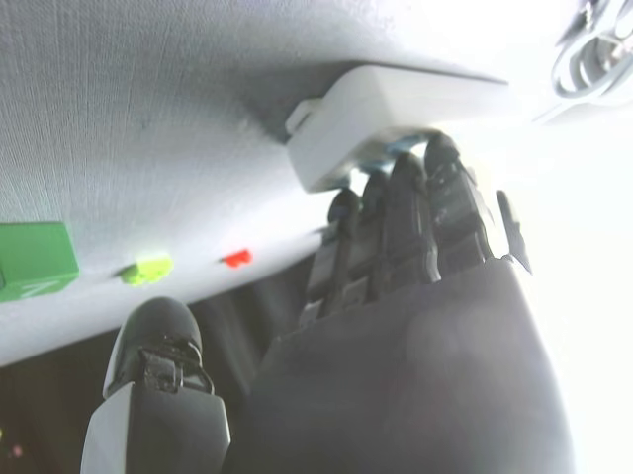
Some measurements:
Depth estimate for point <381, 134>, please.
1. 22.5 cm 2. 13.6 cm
2
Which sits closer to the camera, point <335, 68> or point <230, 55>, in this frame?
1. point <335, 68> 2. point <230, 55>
2
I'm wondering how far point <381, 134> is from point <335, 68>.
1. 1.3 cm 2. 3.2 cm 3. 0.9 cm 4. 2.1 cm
2
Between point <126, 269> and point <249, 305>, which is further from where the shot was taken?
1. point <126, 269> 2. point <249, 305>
2
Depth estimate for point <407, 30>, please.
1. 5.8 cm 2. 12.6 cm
2
